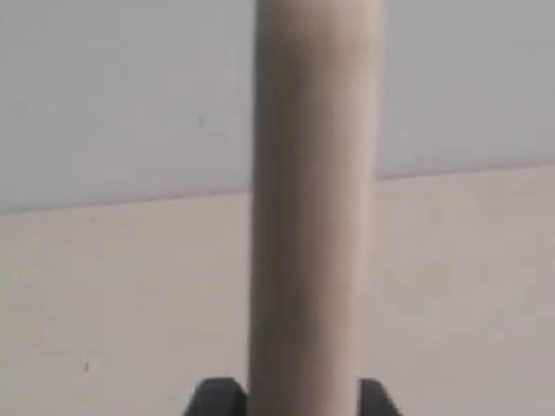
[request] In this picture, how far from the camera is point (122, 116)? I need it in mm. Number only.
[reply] 463
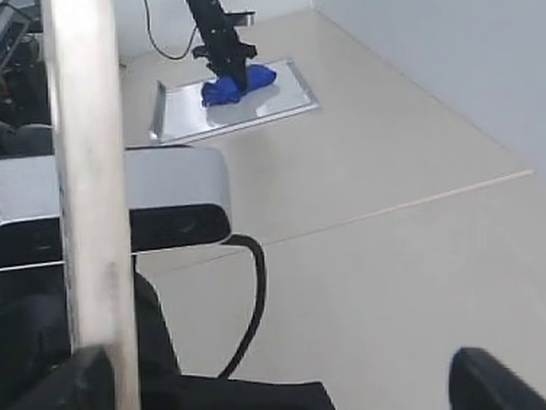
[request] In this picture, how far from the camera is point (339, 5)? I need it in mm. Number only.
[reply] 1685
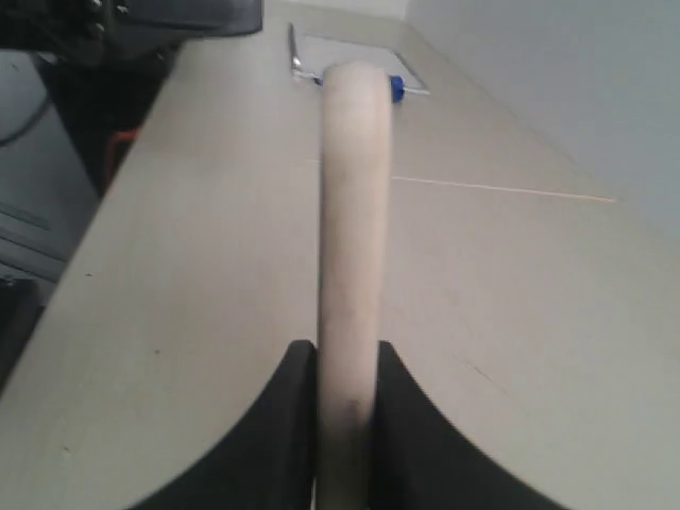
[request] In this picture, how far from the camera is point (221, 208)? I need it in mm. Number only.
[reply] 595
